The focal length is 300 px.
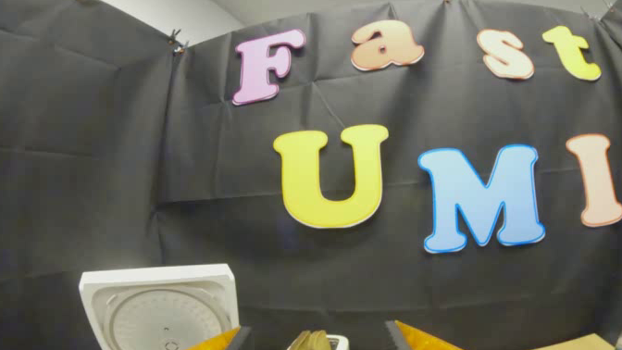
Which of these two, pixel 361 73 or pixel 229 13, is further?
pixel 229 13

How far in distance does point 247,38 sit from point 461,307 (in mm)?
1351

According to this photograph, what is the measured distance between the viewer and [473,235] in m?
0.703

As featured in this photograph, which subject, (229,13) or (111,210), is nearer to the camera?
(111,210)

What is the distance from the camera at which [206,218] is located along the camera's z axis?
0.959 metres

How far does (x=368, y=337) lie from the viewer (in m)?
0.745

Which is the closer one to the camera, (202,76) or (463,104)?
(463,104)

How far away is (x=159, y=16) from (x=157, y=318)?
6.986 feet

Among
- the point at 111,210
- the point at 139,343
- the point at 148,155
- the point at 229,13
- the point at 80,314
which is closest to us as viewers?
the point at 139,343

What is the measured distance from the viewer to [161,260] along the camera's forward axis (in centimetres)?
99.1

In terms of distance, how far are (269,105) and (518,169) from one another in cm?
82.1

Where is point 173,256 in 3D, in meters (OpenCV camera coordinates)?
(-0.512, 0.329, 0.971)

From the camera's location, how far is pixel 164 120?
1.133 m

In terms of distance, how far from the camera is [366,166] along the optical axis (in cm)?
83.8

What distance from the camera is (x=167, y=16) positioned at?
1660 mm

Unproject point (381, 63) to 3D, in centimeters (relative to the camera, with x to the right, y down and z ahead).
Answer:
(22.9, -42.2, 89.3)

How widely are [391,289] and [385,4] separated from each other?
3.732 ft

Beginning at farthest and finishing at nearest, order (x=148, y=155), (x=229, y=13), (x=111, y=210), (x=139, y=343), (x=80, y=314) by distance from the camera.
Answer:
(x=229, y=13), (x=148, y=155), (x=111, y=210), (x=80, y=314), (x=139, y=343)

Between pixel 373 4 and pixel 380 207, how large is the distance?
2.891ft

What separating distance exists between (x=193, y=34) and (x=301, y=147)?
1744 millimetres

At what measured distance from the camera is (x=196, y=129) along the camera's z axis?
1.060 m

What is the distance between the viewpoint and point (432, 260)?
0.734 m

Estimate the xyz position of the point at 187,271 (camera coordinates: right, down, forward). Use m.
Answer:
(-0.192, 0.165, 0.404)
